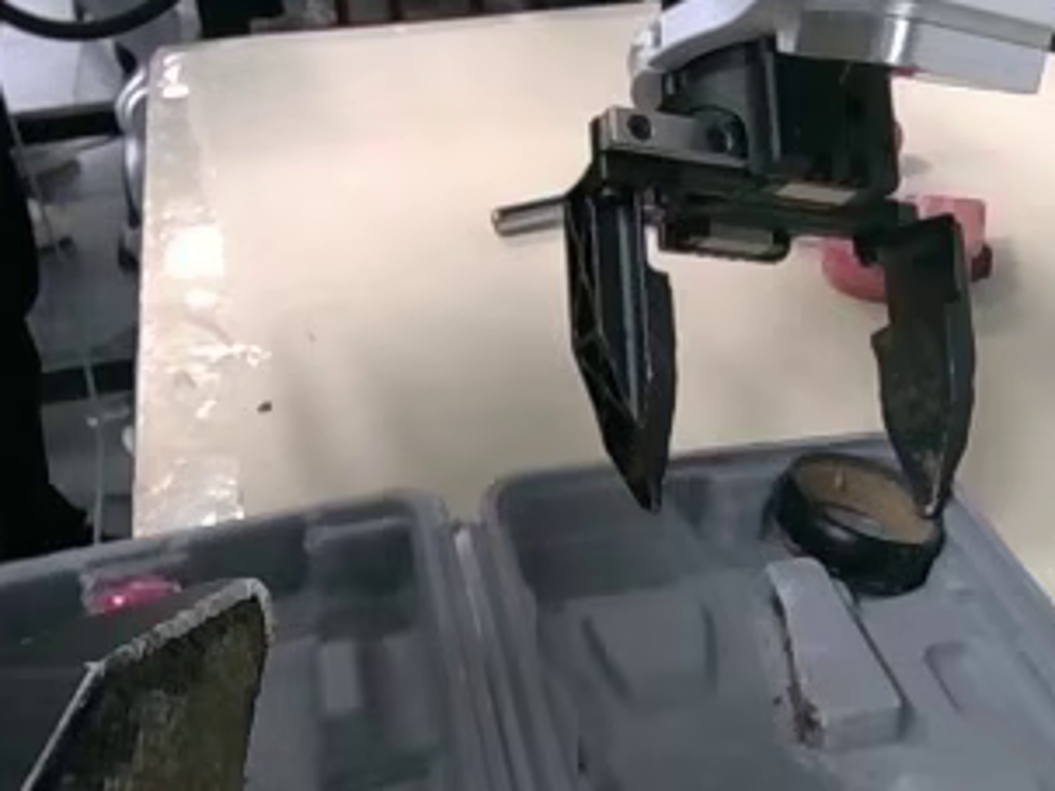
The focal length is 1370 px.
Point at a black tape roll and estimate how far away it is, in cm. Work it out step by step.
Pixel: (851, 513)
Edges: (787, 468), (928, 571)
Apparent size = sqrt((928 - 787)^2 + (571 - 468)^2) = 175 px
Actual size ≈ 4.3 cm
Distance from the camera = focal length * actual size / apparent size = 1370 * 4.3 / 175 = 33.7 cm
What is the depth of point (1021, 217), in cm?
51.1
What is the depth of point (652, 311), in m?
0.304
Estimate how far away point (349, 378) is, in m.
0.441
